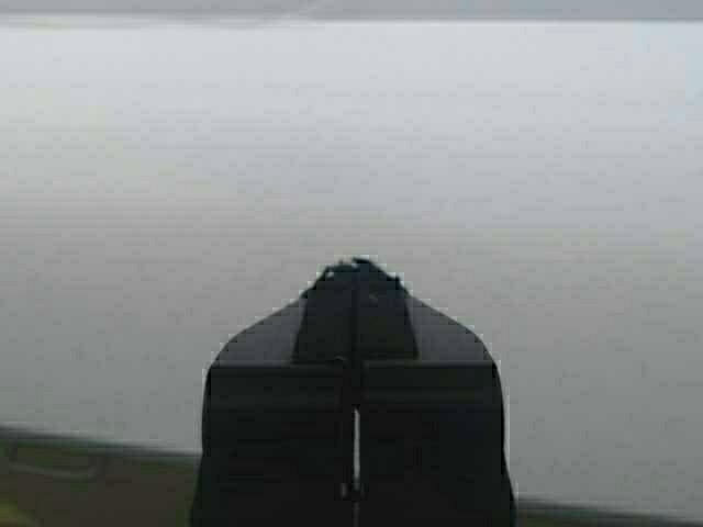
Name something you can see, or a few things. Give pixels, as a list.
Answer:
- countertop (550, 164)

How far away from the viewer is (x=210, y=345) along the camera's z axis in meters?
0.554
